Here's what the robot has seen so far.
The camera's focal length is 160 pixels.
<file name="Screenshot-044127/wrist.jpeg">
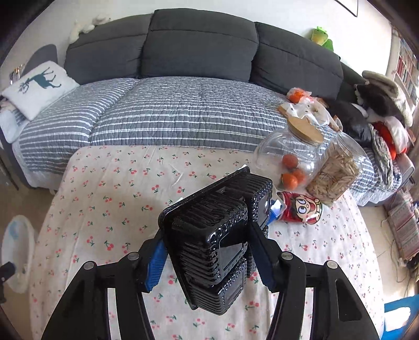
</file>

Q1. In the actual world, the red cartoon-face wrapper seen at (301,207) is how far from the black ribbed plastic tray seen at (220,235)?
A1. Best guess: 20.0 cm.

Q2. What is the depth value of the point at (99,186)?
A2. It's about 25.7 cm away.

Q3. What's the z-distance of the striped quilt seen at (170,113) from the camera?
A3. Maybe 36.7 cm.

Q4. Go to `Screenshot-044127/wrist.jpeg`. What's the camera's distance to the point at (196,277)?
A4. The point at (196,277) sits about 9.7 cm away.

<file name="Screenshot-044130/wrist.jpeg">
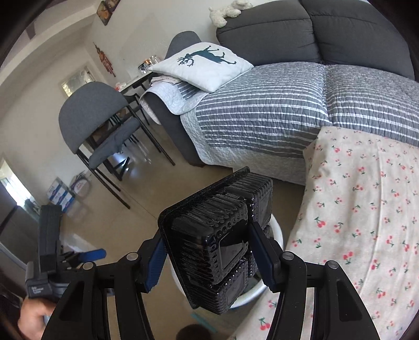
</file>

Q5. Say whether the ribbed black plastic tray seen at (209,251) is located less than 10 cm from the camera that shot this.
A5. Yes

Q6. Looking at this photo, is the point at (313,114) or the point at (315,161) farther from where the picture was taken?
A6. The farther one is the point at (313,114).

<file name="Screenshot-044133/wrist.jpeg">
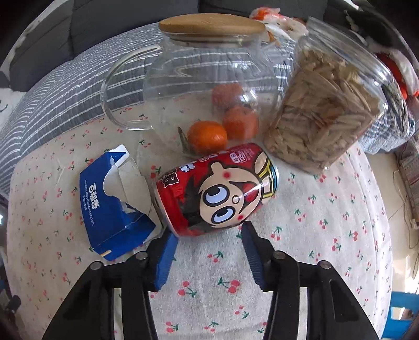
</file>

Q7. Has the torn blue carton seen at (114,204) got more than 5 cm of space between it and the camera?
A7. Yes

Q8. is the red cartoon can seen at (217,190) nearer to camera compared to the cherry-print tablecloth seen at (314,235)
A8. Yes

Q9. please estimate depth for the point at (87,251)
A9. The depth is 12.6 cm.

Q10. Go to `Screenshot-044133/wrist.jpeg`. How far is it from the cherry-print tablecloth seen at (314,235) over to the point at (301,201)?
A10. Roughly 4.0 cm.

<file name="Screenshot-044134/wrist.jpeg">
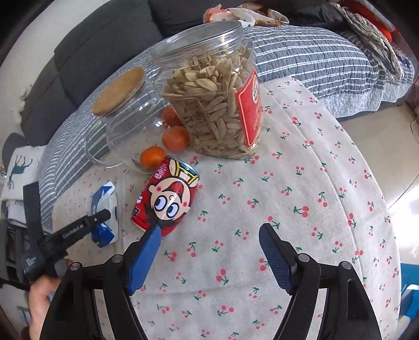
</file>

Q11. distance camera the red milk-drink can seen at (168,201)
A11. The red milk-drink can seen at (168,201) sits about 16.1 cm away.

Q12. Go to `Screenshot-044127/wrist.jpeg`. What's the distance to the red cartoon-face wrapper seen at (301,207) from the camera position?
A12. It's roughly 22.9 cm from the lens.

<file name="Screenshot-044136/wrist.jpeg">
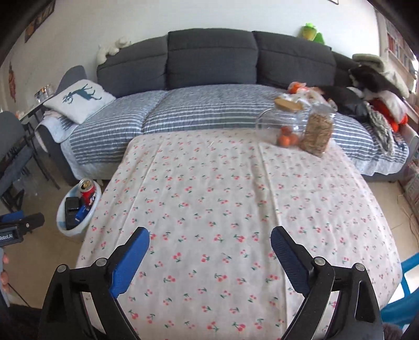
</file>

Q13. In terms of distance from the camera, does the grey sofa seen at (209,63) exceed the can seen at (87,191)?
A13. Yes

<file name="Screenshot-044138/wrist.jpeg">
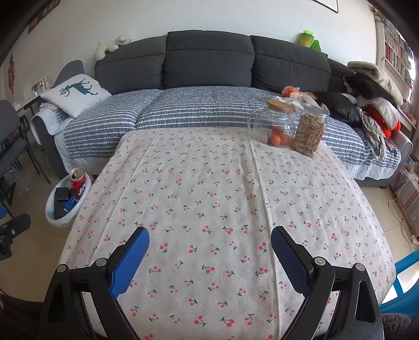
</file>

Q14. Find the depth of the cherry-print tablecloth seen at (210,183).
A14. Around 34.7 cm.

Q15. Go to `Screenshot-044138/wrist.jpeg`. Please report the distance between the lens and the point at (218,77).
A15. 84.1 cm, roughly.

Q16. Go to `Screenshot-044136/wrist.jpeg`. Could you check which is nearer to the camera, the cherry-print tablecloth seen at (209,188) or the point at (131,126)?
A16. It's the cherry-print tablecloth seen at (209,188).

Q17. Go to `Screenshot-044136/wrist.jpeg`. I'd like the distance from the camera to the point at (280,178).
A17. 35.5 cm.

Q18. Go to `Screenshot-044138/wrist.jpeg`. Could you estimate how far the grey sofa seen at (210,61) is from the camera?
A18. I'd estimate 78.8 cm.

